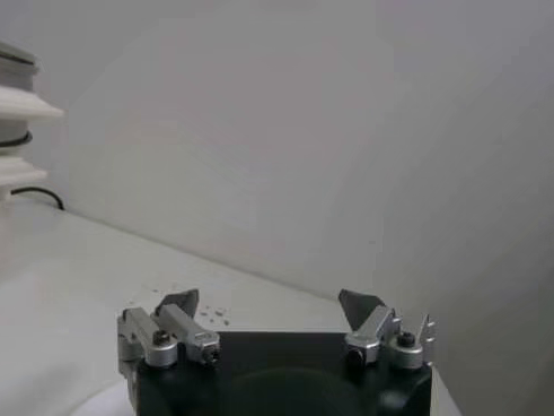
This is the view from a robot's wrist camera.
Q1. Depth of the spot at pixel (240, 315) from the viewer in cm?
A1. ~46.6 cm

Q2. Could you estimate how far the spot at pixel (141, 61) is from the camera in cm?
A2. ~56.3 cm

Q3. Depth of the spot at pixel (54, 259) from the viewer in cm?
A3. ~45.3 cm

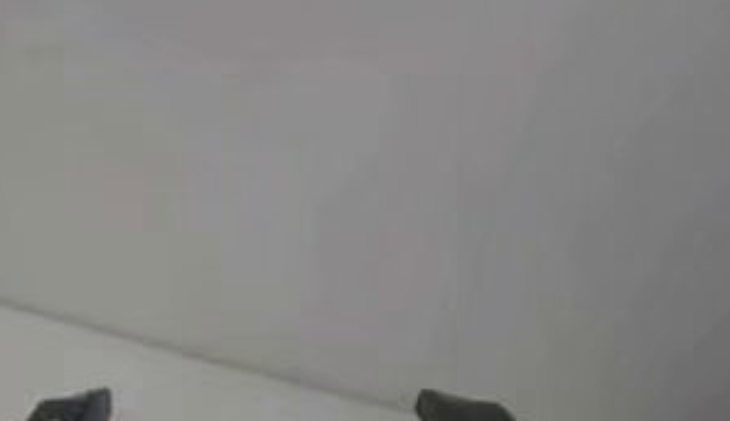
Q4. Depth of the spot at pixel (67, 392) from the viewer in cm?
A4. ~51.0 cm

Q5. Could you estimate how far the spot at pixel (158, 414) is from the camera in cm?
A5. ~51.7 cm

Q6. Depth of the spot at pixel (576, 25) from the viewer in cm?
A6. ~57.3 cm

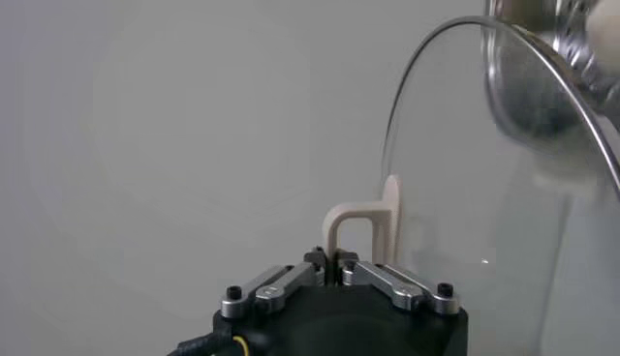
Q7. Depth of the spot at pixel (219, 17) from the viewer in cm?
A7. ~57.9 cm

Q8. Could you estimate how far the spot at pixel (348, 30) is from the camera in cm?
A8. ~54.5 cm

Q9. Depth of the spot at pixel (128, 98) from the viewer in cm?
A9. ~64.9 cm

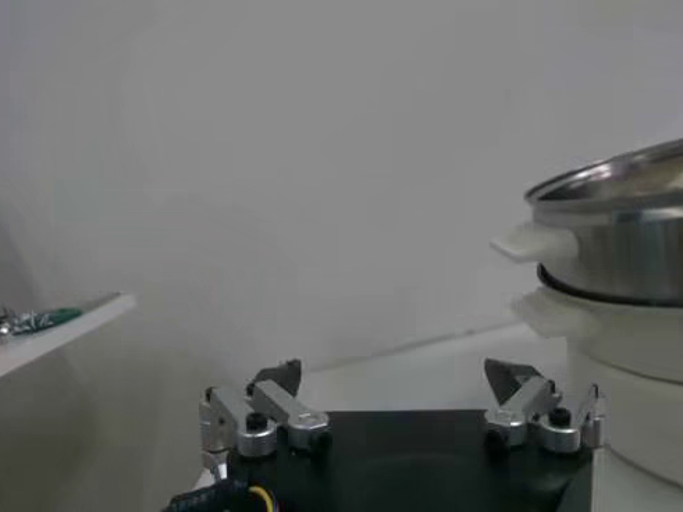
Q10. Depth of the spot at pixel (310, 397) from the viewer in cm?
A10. ~66.4 cm

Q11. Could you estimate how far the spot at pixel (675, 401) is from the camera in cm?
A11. ~28.7 cm

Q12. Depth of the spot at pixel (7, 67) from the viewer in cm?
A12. ~75.0 cm

